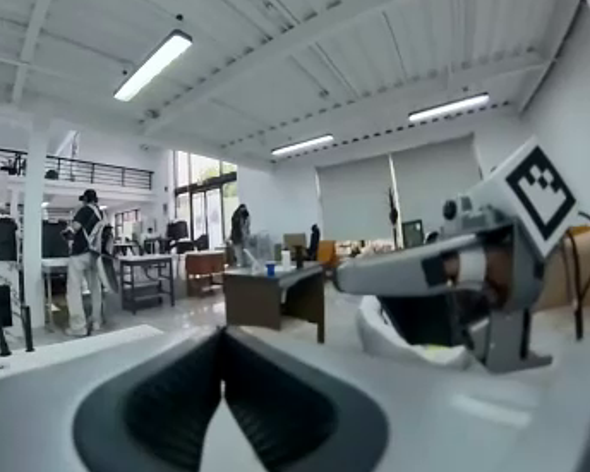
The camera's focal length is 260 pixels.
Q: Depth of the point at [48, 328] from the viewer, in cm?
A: 194.2 cm
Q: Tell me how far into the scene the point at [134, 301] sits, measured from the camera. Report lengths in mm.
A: 2896 mm
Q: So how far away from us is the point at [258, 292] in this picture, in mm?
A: 1720 mm
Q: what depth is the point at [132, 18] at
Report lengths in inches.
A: 53.5 in
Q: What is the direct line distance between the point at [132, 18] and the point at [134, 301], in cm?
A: 318.3 cm
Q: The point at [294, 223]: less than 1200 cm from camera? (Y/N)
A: Y
